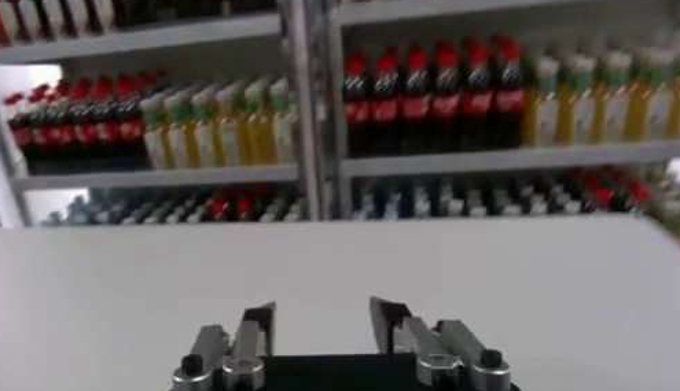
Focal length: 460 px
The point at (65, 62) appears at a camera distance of 59.6 inches.
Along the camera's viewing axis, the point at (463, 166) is 43.5 inches out.
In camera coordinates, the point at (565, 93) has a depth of 41.2 inches.
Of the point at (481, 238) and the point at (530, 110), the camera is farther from the point at (530, 110).
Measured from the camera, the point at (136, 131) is 47.6 inches away.
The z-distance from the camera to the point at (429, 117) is 43.6 inches.
